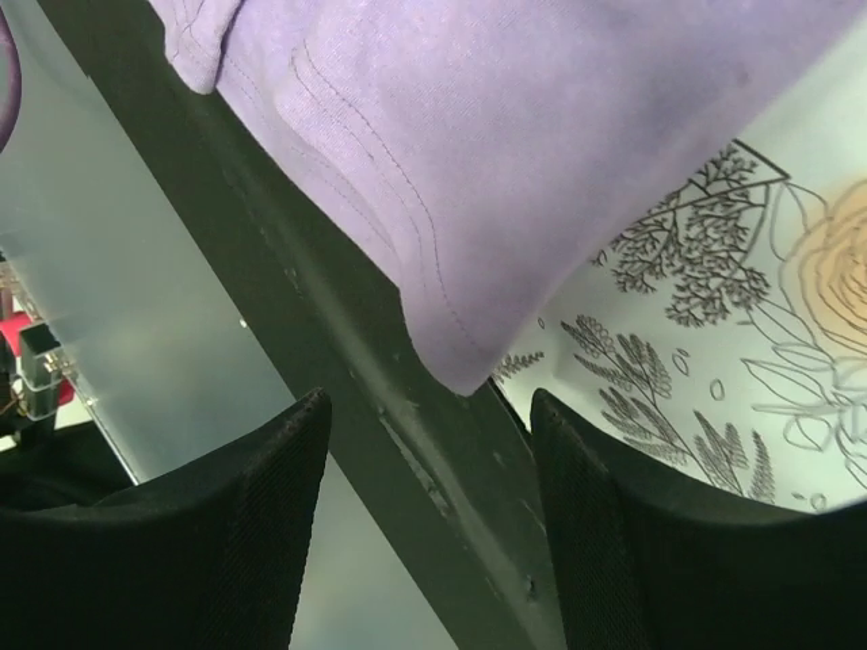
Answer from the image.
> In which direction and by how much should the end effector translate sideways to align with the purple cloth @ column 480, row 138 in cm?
1.3 to the right
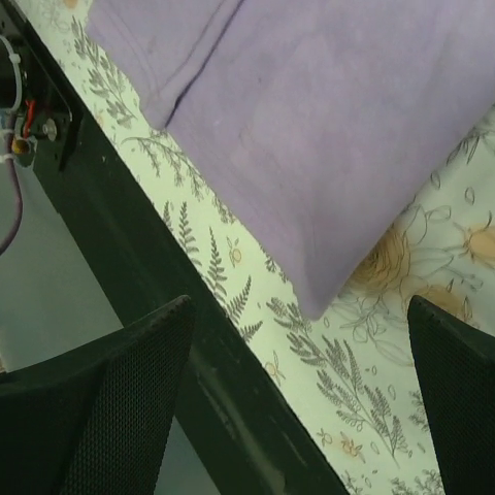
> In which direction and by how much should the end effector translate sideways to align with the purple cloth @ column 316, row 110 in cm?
0.7 to the right
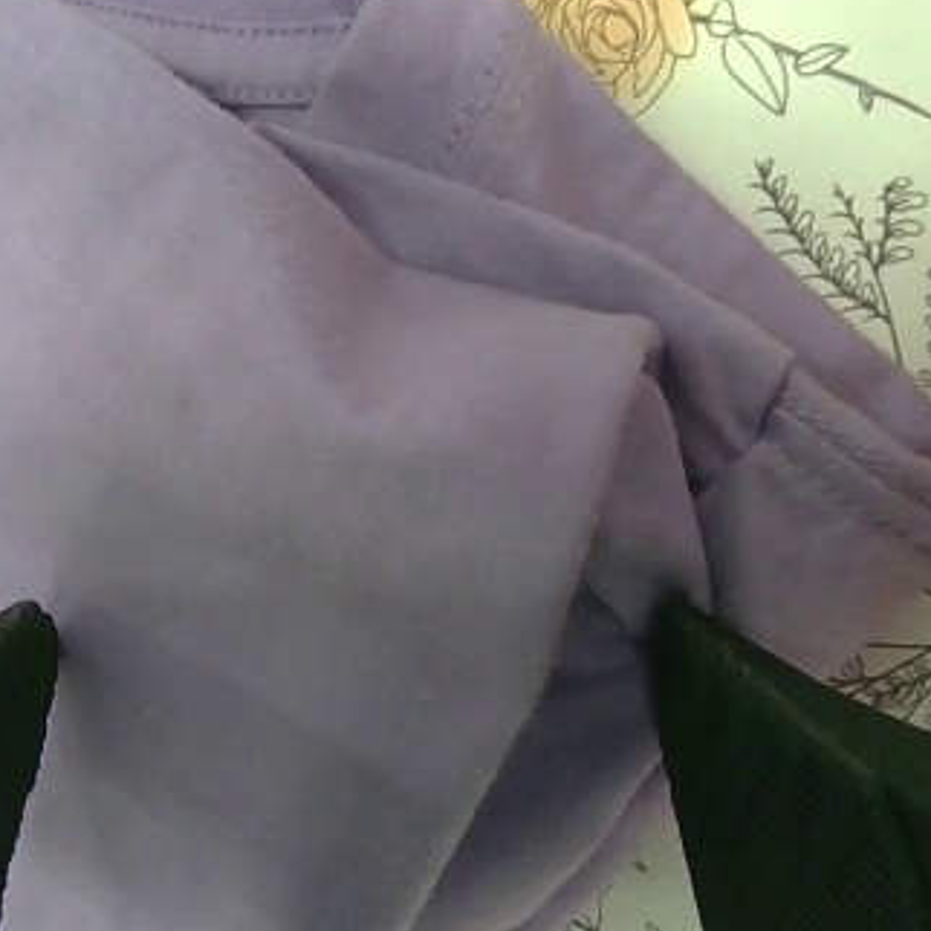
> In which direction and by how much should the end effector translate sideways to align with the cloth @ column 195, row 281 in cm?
1.8 to the left
